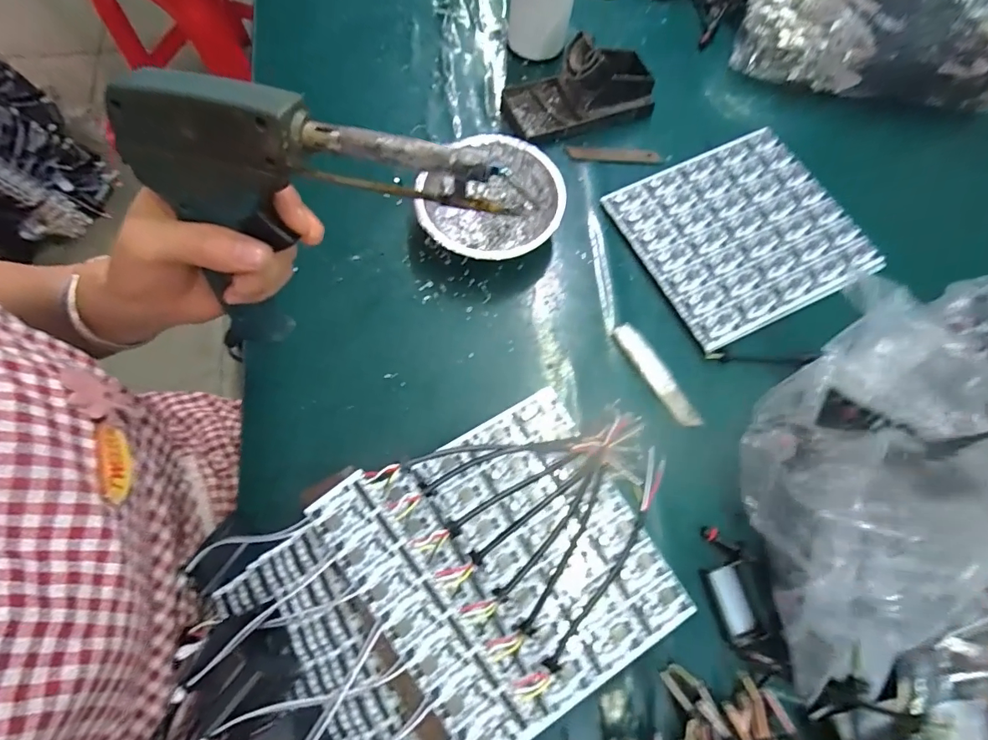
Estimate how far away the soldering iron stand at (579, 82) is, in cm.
48.3
